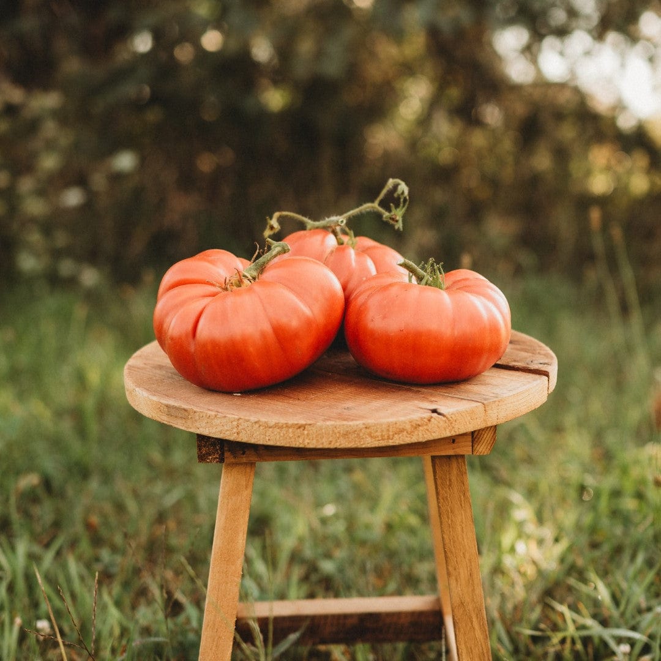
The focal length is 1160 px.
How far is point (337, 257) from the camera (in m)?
0.807
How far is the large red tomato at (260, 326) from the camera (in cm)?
73.2
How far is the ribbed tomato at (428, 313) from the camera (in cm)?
73.4
